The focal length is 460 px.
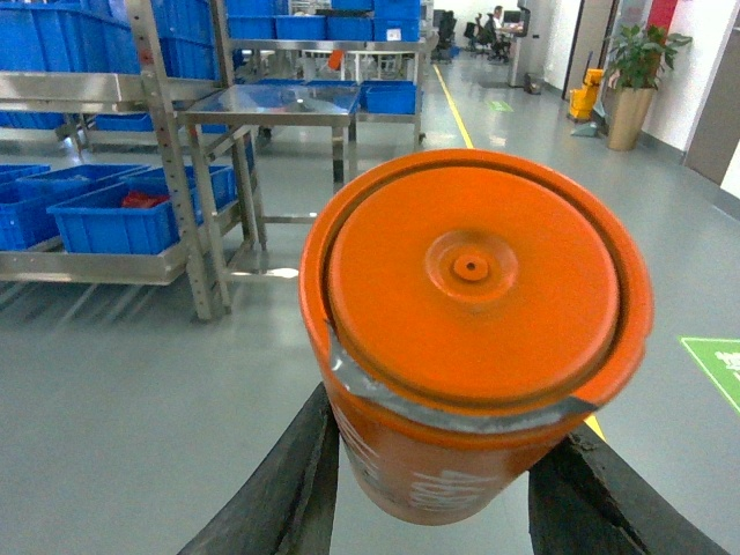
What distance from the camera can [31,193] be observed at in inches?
75.32

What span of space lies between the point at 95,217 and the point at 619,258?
170.5 centimetres

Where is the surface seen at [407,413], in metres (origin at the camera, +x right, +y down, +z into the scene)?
(0.004, 0.016, 0.061)

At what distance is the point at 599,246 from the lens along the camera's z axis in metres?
0.065

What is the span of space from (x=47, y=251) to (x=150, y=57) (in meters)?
0.758

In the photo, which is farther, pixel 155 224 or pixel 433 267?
pixel 155 224

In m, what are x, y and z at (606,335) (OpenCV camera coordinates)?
(0.030, 0.006, 0.062)

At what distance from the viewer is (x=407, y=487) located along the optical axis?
7.9cm

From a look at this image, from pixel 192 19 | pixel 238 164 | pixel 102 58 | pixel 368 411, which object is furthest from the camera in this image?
pixel 238 164

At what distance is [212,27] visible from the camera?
1831 mm

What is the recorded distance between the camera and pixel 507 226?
66 mm

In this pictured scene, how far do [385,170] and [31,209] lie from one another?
1.921 metres

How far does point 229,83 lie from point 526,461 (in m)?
2.143

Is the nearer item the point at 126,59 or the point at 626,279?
the point at 626,279

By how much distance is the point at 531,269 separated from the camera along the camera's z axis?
0.065 metres

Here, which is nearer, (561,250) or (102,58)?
(561,250)

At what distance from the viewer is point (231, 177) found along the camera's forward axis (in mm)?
2252

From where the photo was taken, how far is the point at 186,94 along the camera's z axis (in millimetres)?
1557

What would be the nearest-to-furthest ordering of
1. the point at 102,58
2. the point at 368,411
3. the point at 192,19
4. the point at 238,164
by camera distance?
1. the point at 368,411
2. the point at 102,58
3. the point at 192,19
4. the point at 238,164

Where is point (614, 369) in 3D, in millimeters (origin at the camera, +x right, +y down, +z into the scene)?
(31, 11, 61)

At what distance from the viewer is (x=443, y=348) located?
62 mm

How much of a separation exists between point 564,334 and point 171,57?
6.344ft
